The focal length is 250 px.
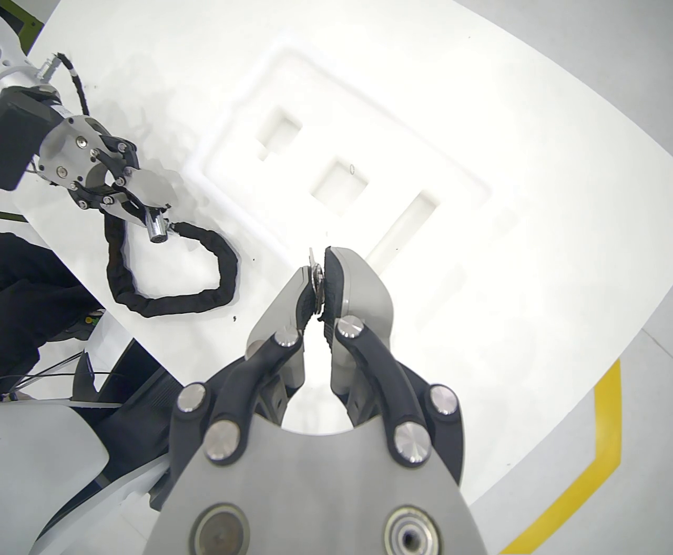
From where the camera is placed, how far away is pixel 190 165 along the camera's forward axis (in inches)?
11.47

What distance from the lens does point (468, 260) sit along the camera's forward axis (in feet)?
0.916

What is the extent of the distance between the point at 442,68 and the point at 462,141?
0.295ft

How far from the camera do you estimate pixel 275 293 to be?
322 millimetres

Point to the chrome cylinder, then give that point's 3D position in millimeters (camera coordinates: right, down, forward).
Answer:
(156, 230), at (-205, -45, 295)

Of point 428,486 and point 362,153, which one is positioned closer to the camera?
point 428,486

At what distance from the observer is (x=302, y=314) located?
0.349 ft

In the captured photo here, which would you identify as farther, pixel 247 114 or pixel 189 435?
pixel 247 114

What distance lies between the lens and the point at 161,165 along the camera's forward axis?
0.342 m

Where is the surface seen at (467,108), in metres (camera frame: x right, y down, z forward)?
(0.158, -0.183, 0.272)

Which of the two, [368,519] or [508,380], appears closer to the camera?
[368,519]

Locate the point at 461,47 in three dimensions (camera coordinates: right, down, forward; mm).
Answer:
(155, -257, 270)

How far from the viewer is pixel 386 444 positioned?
5.8 cm

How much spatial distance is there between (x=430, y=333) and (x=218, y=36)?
0.477 meters

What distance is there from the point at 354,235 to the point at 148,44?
424 millimetres

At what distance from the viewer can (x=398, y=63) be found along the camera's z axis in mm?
284

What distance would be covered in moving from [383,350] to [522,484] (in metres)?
1.097

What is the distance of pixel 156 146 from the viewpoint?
34.2cm

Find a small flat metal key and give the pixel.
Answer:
[315, 273]
